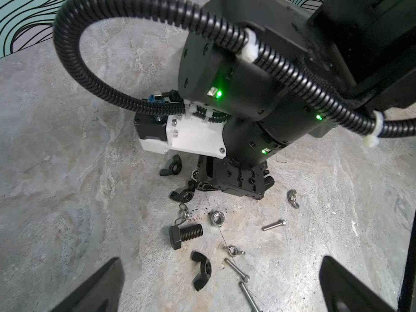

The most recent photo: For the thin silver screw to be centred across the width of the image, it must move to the left.
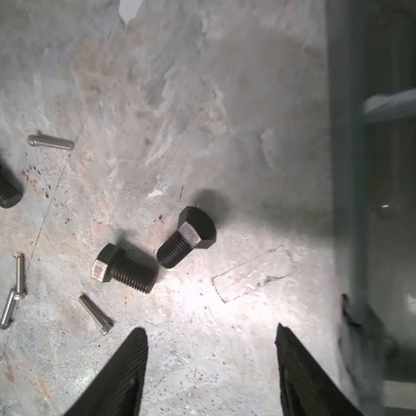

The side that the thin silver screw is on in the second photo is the left.
